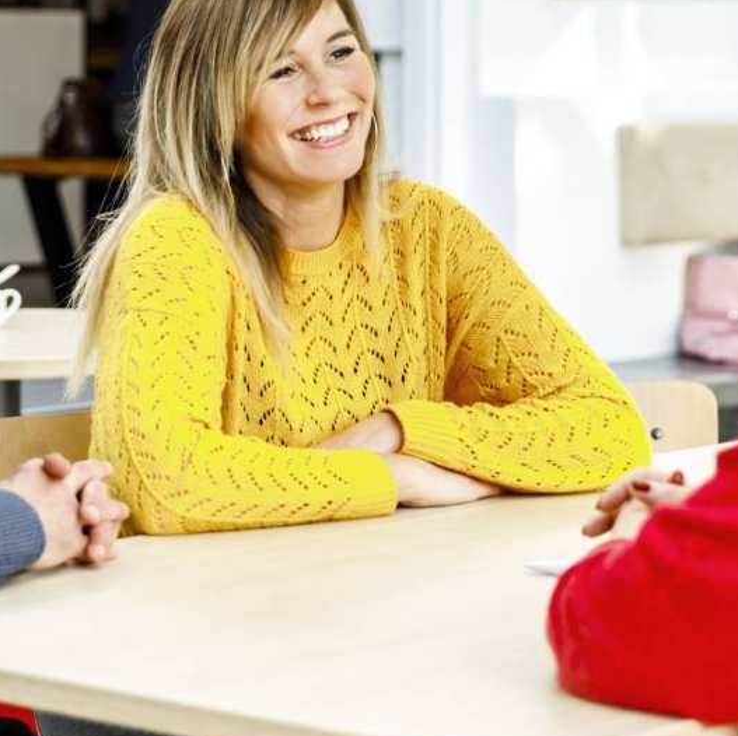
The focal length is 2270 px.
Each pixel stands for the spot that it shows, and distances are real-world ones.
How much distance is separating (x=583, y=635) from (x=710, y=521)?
15 centimetres

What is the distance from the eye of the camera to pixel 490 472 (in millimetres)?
2372

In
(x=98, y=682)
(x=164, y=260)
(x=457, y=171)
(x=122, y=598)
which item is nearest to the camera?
(x=98, y=682)

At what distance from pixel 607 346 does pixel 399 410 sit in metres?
3.96

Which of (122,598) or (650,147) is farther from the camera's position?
(650,147)

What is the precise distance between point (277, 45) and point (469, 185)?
3.39 metres

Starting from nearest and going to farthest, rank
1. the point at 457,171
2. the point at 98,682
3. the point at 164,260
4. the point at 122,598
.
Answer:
the point at 98,682 → the point at 122,598 → the point at 164,260 → the point at 457,171

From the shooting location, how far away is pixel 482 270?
8.64 ft

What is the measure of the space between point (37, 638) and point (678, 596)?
1.75 feet

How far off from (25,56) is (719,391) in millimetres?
4068

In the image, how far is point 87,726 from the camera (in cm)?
223

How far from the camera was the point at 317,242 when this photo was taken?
259cm

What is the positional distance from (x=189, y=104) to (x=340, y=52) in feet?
0.65

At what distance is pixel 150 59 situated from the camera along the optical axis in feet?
8.56

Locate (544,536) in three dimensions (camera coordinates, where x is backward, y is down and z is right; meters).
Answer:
(-2.20, 0.16, 0.17)

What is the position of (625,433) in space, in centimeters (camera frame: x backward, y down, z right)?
(-251, 7, 28)

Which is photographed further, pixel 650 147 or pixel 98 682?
pixel 650 147

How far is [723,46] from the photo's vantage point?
6554 mm

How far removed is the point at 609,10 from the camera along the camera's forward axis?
6.19 metres

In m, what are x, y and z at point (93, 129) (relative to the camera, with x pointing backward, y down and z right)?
(-7.54, -0.79, -0.92)

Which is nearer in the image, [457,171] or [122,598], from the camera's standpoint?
[122,598]

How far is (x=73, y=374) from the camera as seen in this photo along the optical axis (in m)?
2.62

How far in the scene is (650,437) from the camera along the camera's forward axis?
2885 millimetres
